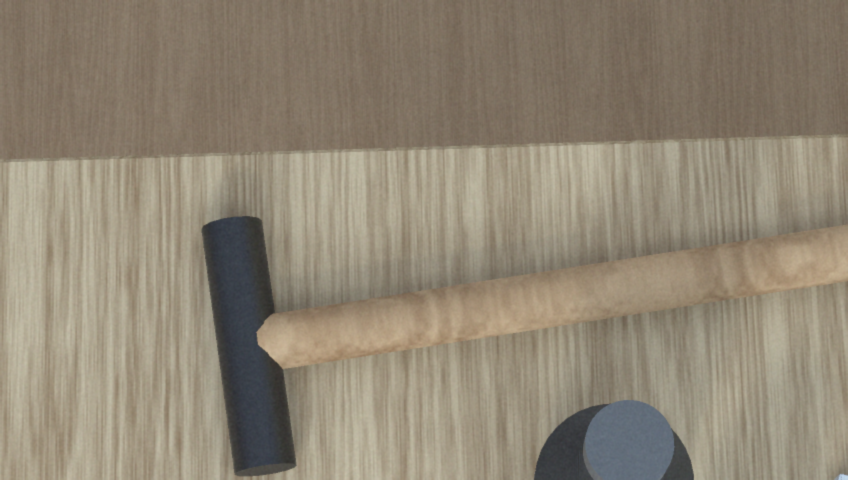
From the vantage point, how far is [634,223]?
105.6 centimetres

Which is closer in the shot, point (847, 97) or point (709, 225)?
point (709, 225)

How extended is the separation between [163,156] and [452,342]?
15.8cm

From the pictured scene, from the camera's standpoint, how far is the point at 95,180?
106.6cm

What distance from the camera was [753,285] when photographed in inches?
40.42

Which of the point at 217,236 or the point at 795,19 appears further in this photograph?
the point at 795,19

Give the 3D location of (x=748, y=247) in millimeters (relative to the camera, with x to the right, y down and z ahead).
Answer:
(141, 3, 1028)

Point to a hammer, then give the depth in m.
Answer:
(459,313), 1.022 m

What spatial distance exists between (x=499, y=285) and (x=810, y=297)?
0.139 m

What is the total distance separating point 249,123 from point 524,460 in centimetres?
97.3

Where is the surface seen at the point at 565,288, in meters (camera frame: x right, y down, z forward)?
(0.061, 0.021, 1.023)

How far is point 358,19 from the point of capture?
1.987 meters

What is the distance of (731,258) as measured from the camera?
1.025 m

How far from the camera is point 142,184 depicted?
106.5cm

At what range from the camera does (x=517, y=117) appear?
196.3cm

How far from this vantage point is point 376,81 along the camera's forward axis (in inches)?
77.69

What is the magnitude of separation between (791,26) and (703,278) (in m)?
0.990
